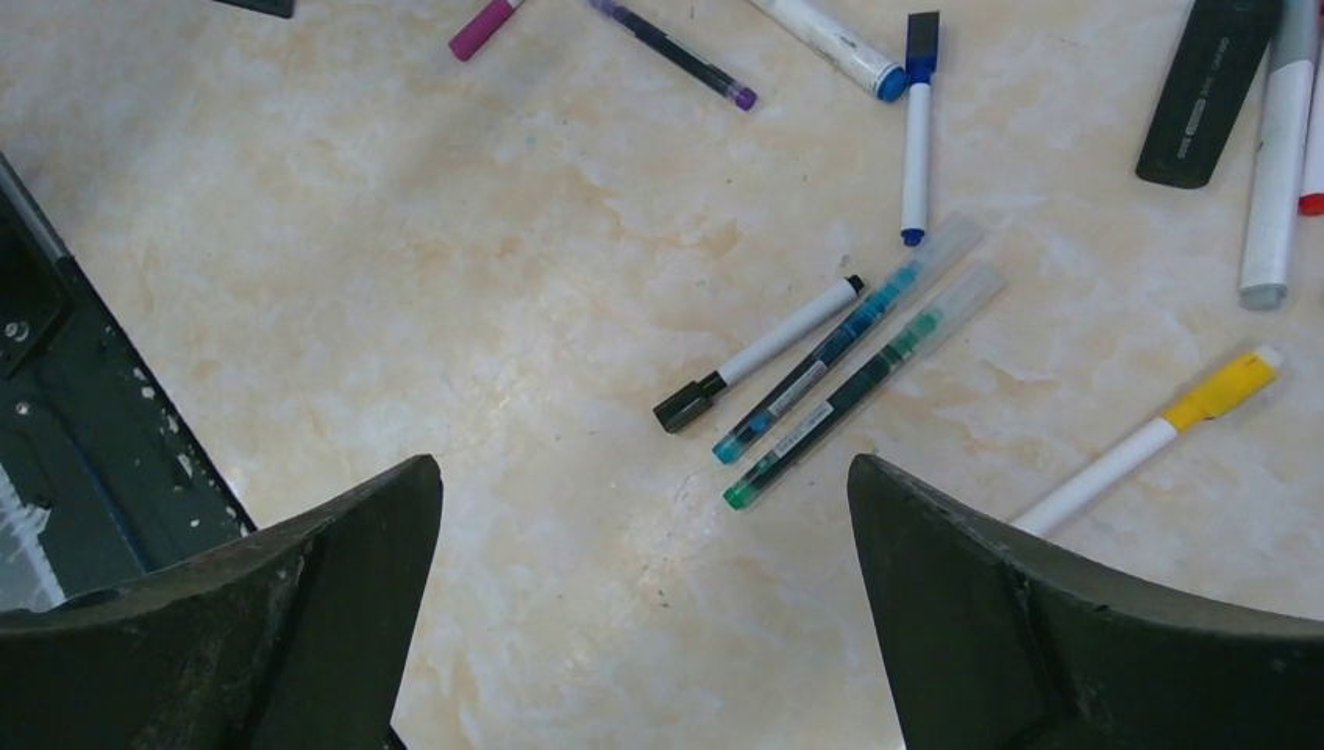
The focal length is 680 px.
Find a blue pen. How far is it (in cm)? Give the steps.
Position in the image: (957, 233)
Endpoints: (717, 456), (974, 220)
Size in pixels = sqrt((974 - 717)**2 + (456 - 220)**2) = 349 px
True size ~ 14.4 cm
Depth = focal length * true size / size in pixels = 680 * 14.4 / 349 = 28.1 cm
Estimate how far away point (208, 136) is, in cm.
44.2
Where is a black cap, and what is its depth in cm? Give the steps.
Position in the image: (687, 405)
Endpoints: (660, 424), (722, 379)
Size in pixels = sqrt((722 - 660)**2 + (424 - 379)**2) = 77 px
True size ~ 3.3 cm
Depth = focal length * true size / size in pixels = 680 * 3.3 / 77 = 29.1 cm
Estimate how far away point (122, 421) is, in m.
0.413
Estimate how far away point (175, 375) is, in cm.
41.0
